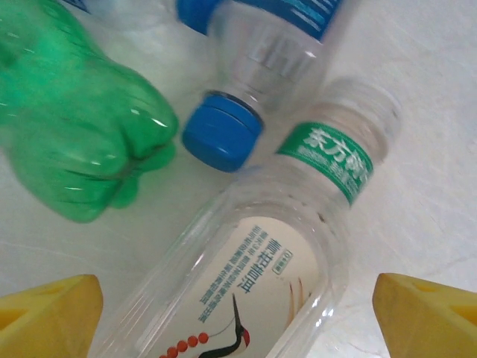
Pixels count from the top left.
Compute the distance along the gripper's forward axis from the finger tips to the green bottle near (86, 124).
0.026 metres.

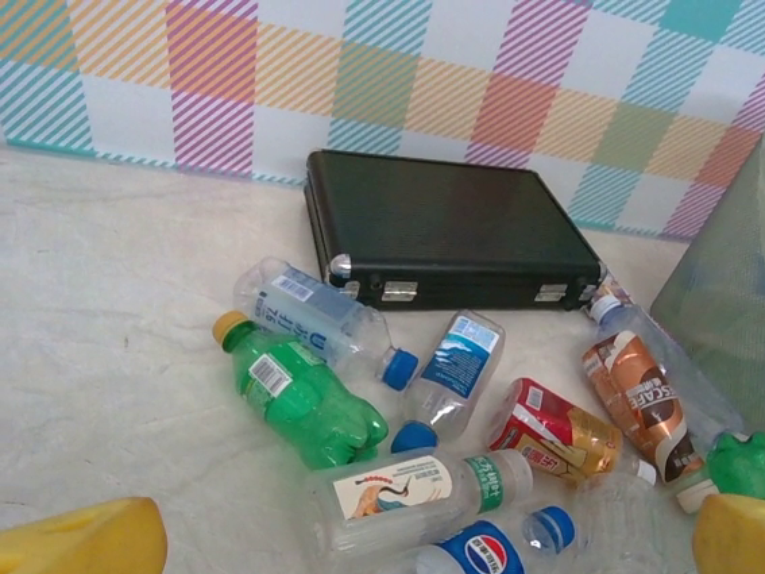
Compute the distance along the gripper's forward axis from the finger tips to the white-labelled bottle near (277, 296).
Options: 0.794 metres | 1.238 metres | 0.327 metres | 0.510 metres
0.327 metres

